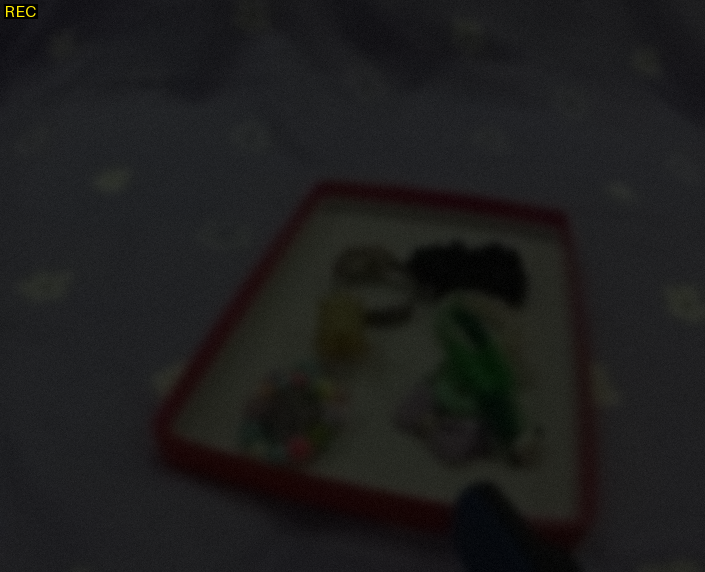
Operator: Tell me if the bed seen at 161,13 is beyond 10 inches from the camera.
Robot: yes
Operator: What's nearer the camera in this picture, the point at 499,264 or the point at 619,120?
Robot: point at 499,264
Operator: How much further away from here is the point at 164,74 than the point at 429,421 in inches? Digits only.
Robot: 10.8
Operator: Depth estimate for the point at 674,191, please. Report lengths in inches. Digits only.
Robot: 19.9
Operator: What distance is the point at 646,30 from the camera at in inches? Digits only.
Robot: 22.4
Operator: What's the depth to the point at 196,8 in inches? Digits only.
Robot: 21.0
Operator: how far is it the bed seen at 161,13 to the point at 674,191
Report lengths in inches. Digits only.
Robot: 23.0
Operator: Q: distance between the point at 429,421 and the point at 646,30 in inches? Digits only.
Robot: 23.6
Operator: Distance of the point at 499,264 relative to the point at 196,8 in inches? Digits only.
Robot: 16.6
